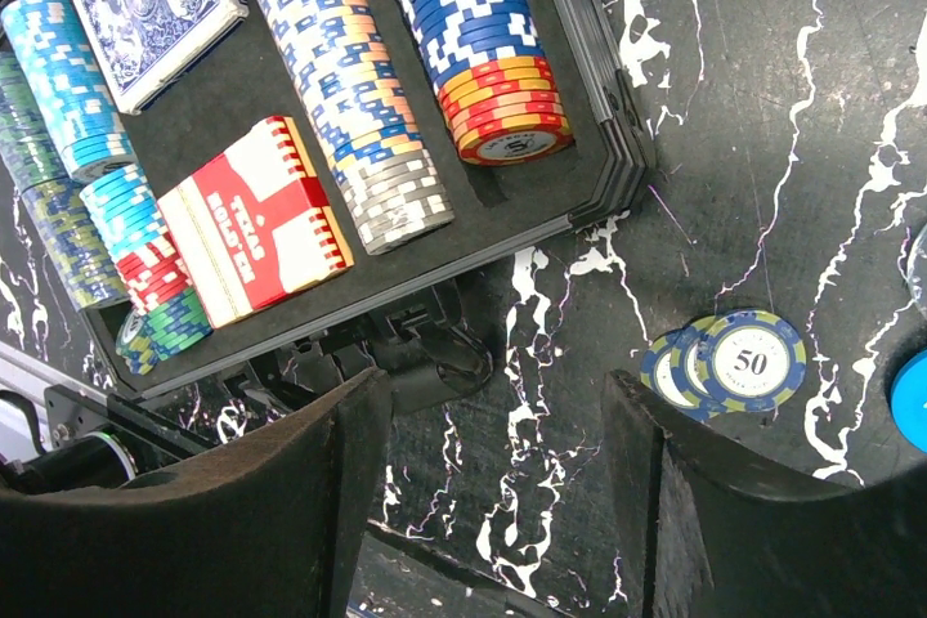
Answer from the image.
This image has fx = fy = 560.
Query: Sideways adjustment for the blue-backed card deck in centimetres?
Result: 14.8 cm to the left.
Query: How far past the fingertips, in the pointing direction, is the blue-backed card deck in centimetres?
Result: About 16.2 cm.
